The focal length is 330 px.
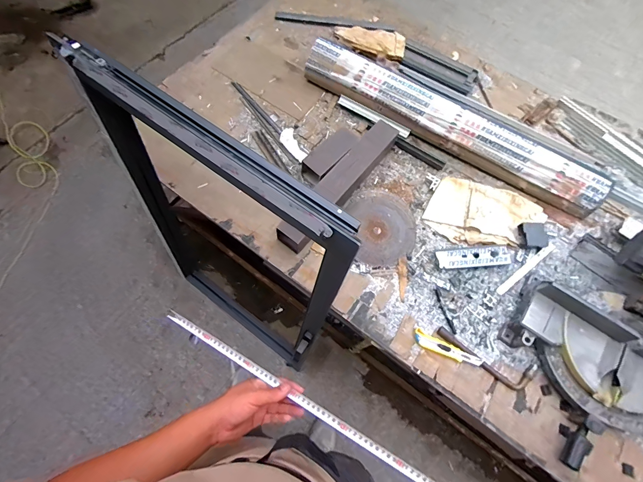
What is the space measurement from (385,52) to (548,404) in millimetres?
1263

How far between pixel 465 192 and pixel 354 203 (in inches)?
14.42

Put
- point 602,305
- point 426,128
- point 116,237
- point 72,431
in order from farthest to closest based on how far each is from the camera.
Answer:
point 116,237, point 72,431, point 426,128, point 602,305

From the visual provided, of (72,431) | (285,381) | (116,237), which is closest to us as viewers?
(285,381)

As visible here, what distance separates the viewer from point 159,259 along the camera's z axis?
1.691 m

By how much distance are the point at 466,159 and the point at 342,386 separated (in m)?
1.078

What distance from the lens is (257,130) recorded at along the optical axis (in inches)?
45.10

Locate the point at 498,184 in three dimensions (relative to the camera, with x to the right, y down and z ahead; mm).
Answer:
(597, -189, 1118)

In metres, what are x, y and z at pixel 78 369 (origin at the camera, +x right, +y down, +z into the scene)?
(-1.123, 0.596, 1.537)

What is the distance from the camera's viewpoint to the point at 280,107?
1.189 m

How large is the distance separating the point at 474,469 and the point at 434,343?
36.72 inches

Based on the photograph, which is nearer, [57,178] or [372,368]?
[372,368]

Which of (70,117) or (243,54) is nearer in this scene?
(243,54)

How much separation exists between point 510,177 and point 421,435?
1120mm

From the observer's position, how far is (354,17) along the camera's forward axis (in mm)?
1369

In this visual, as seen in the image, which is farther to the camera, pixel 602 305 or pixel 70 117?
pixel 70 117

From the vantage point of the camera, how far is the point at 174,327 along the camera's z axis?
62.13 inches

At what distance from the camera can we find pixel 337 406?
58.33 inches

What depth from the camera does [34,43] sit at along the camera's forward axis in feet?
6.424

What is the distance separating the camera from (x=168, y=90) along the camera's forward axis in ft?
3.818

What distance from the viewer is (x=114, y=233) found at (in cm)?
174.2

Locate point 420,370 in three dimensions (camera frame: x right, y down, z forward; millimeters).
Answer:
(257, 336, 860)

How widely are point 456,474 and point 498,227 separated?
1.092 m
